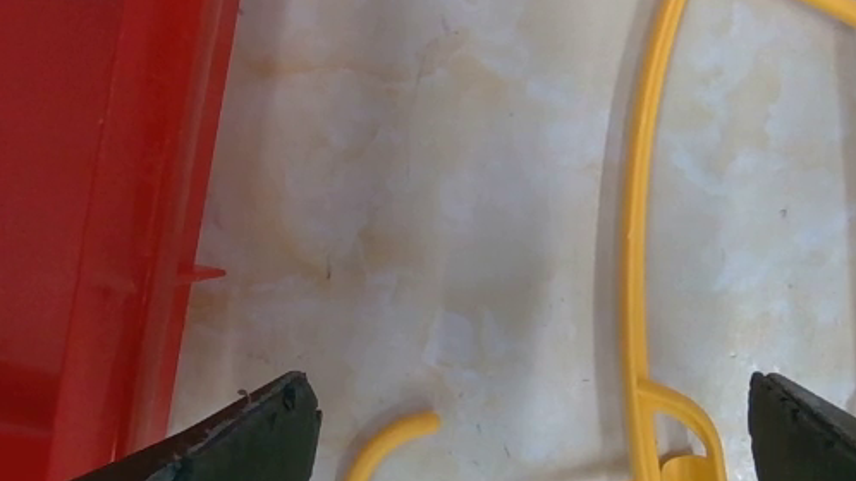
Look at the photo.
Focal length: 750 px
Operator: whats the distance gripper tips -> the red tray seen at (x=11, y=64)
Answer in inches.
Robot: 6.8 in
